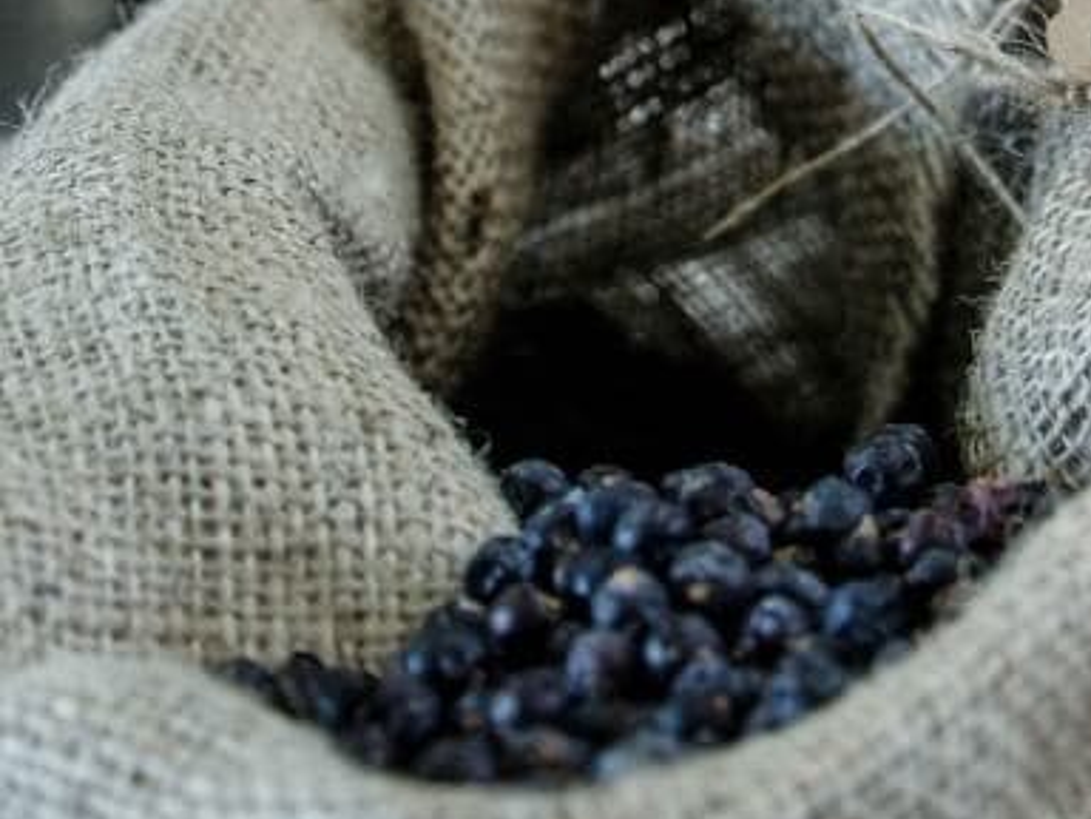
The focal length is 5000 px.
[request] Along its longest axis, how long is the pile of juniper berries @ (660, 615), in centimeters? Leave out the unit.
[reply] 9
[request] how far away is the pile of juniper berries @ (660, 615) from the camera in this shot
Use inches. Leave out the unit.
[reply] 23
